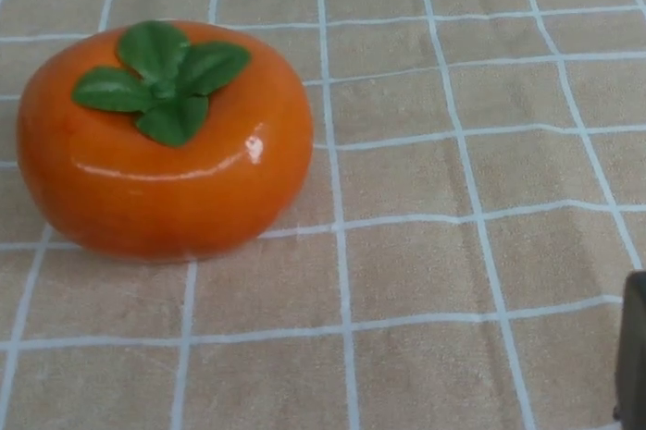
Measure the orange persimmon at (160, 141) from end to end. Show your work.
True size: about 8.5 cm
Opposite edges: (17, 141), (312, 141)
Apparent size = 312 - 17 = 295 px
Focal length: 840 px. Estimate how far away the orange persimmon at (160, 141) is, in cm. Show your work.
Distance = focal length * true size / apparent size = 840 * 8.5 / 295 = 24.2 cm
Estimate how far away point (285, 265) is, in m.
0.266
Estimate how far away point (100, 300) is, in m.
0.257
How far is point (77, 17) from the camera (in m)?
0.367
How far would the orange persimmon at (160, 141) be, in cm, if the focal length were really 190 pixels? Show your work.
Distance = focal length * true size / apparent size = 190 * 8.5 / 295 = 5.5 cm
